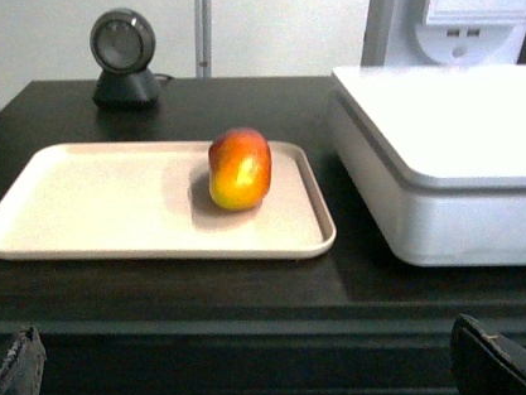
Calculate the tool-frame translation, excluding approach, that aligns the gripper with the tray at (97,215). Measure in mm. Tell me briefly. Move the gripper 103 millimetres left and 169 millimetres down.
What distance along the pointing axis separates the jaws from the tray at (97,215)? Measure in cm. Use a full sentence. For the fingertips to be even with the tray at (97,215), the arm must advance 33.8 centimetres.
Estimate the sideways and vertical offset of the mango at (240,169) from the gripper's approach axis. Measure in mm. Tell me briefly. Shift 29 millimetres right and 121 millimetres down.
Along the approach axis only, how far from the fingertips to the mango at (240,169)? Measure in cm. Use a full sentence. In the gripper's forward direction, the gap from the tips to the mango at (240,169) measures 33.5 centimetres.
